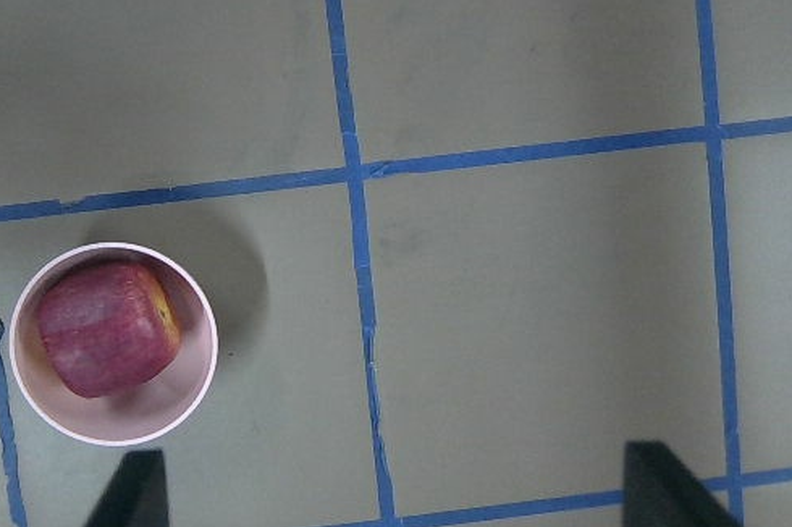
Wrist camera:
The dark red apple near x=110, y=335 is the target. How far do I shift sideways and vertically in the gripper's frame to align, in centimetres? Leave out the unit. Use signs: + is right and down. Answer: [-14.2, 5.1]
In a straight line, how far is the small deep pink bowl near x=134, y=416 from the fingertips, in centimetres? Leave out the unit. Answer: 34.1
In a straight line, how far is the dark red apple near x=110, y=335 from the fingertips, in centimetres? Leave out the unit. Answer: 30.1
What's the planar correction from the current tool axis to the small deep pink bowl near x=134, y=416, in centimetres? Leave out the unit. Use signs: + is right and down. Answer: [-13.8, 11.1]
